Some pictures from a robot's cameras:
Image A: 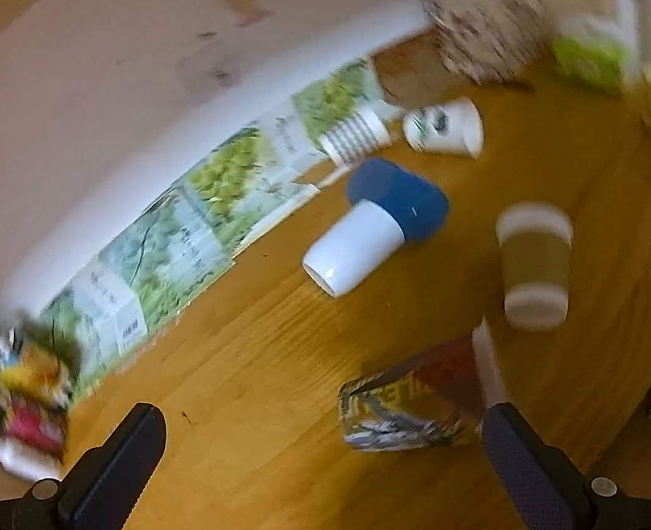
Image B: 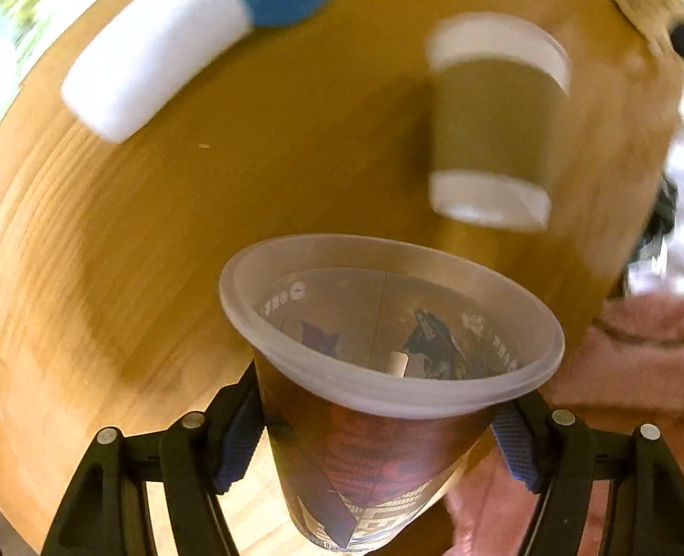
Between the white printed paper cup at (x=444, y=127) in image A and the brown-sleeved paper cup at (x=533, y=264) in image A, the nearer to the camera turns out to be the brown-sleeved paper cup.
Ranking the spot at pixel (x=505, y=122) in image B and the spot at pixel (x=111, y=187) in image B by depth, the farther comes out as the spot at pixel (x=111, y=187) in image B.
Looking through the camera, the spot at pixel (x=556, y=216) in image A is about 27 centimetres away.
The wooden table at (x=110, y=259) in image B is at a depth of 15 centimetres.
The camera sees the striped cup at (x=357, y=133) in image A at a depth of 49 centimetres.
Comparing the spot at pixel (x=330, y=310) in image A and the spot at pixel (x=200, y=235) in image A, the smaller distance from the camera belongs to the spot at pixel (x=330, y=310) in image A.
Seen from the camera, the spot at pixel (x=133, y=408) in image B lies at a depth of 15 centimetres.
